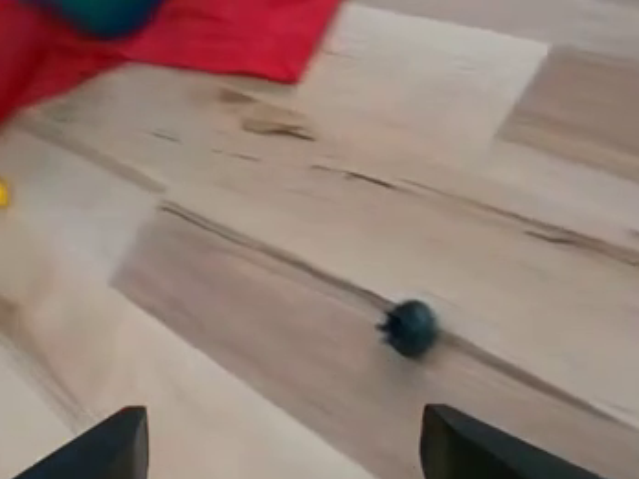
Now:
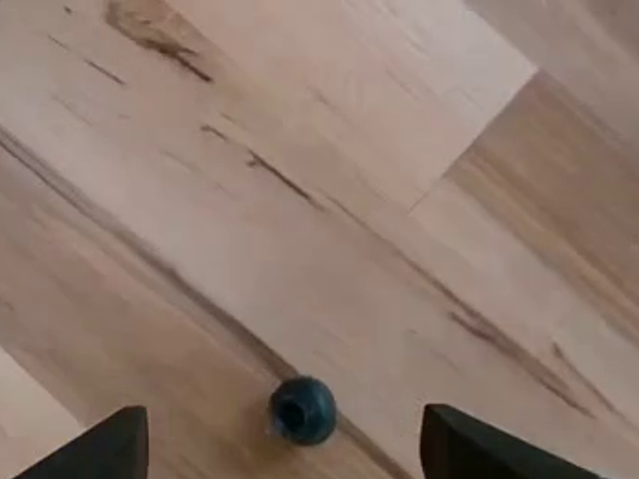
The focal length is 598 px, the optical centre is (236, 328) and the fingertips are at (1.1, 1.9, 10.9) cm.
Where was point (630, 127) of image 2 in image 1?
out of view
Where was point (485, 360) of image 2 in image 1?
[569, 258]
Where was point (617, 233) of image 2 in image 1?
out of view
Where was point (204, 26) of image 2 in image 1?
[305, 110]
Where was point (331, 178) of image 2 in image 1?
[409, 170]
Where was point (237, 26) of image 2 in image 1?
[327, 102]
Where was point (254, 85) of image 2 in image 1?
[344, 132]
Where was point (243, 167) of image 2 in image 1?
[341, 182]
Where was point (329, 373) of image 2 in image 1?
[431, 302]
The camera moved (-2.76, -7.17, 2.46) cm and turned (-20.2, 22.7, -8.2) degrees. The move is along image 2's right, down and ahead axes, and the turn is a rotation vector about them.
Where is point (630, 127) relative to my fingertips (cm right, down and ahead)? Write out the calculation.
In image 1: out of view, so can't triangulate
Depth by eye ≈ 13.0 cm
Right of the camera = (x − centre x) × depth ÷ focal length = (630 − 236) × 13.0 ÷ 598 = 8.6 cm
Down from the camera = (y − centre y) × depth ÷ focal length = (127 − 328) × 13.0 ÷ 598 = -4.4 cm
Offset = (right, down, depth) − fingertips = (8.6, -4.4, 13.0) − (1.1, 1.9, 10.9) = (7.5, -6.3, 2.1) cm
Between the fingers? no
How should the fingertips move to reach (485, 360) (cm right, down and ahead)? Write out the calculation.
In image 1: (569, 258)
Lens distortion: small
Without the rotation = (569, 258) rotated by (20.2, -22.7, 8.2) degrees = (339, 81)
Disparity in y = 81 − 360 = -279 px
Pixels from centre = 81 − 328 = -247 px
Depth = (focal length × move down − pixels from centre × move ahead) ÷ disparity = (598 × (-7.17) − (-247) × 2.46) ÷ (-279) = (-4287.66 − (-607.62)) ÷ (-279) = -3680.04 ÷ (-279) = 13.2 cm
Right of the camera = (x − centre x) × depth ÷ focal length = (485 − 236) × 13.2 ÷ 598 = 5.5 cm
Down from the camera = (y − centre y) × depth ÷ focal length = (360 − 328) × 13.2 ÷ 598 = 0.7 cm
Offset = (right, down, depth) − fingertips = (5.5, 0.7, 13.2) − (1.1, 1.9, 10.9) = (4.4, -1.2, 2.3) cm
Between the fingers? no
